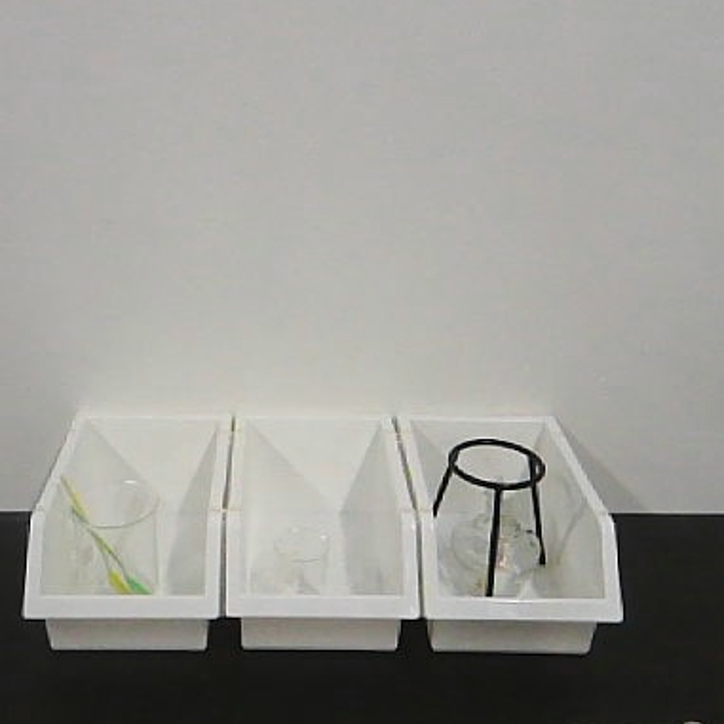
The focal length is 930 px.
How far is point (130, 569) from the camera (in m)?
0.87
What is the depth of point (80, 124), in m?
0.81
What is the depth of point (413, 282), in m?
0.86
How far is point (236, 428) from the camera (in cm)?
90.0
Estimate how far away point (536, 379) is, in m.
0.90
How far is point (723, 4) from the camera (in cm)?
76.9
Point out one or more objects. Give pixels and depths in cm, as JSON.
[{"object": "yellow green plastic dropper", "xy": [120, 574], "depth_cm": 84.0}, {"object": "black wire tripod stand", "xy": [495, 464], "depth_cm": 92.0}, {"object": "small clear glass beaker", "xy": [299, 552], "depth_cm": 88.5}, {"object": "clear glass flask", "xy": [468, 519], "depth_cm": 94.7}]
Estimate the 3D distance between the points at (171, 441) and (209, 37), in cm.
37.4
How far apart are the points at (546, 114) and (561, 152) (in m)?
0.04
